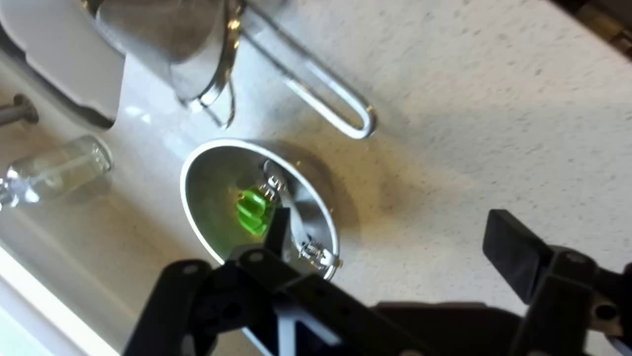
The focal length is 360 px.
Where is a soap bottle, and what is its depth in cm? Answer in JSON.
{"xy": [59, 167], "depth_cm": 53.4}
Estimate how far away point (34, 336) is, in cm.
51.5
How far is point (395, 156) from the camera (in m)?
0.355
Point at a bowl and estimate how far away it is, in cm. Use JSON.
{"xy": [209, 183], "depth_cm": 43.0}
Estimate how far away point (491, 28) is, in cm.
26.5
